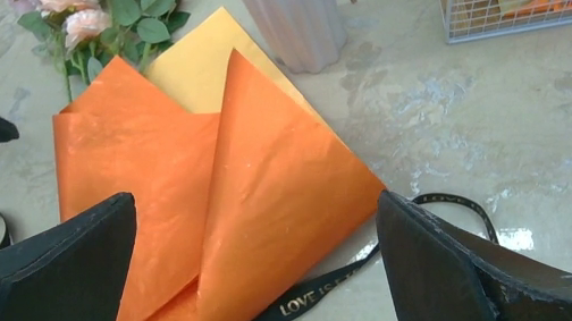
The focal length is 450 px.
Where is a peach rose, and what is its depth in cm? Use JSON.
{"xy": [86, 24], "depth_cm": 54.3}
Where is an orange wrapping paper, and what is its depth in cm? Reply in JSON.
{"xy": [247, 191], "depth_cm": 33.8}
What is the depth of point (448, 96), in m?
0.420
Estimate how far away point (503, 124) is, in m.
0.394
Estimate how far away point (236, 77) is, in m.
0.355
